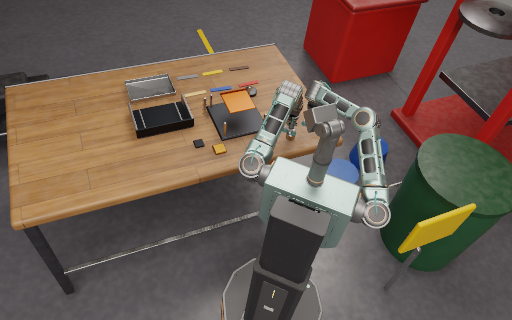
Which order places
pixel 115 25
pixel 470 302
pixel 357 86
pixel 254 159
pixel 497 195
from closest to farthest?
pixel 254 159 < pixel 497 195 < pixel 470 302 < pixel 357 86 < pixel 115 25

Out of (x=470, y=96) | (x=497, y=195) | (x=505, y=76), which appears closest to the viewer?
(x=497, y=195)

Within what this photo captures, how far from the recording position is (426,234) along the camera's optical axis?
2.008m

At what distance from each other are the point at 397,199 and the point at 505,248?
100.5cm

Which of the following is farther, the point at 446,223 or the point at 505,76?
the point at 505,76

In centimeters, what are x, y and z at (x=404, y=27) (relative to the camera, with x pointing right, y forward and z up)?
(136.8, 373.0, 122.1)

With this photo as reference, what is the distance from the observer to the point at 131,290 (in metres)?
2.466

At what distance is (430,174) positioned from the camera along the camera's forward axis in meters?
2.273

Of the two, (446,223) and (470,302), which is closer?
(446,223)

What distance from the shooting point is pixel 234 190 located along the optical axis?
302.3cm

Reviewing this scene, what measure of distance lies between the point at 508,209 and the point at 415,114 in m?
1.636

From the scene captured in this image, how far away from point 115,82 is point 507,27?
2394 millimetres

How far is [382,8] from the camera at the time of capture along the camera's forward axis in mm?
3417

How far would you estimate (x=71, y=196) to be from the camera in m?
1.866

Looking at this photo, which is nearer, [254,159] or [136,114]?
[254,159]

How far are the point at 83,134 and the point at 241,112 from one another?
85.2 centimetres

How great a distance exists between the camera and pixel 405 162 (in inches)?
132.99

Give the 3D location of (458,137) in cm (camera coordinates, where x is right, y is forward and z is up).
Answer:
(124.3, 248.5, 13.8)

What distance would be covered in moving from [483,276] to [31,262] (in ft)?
9.718

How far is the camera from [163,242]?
2419mm

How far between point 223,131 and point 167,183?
0.415 m

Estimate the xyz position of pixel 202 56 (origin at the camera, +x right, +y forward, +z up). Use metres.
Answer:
(-0.350, 2.650, 0.677)

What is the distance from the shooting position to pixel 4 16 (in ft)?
13.637
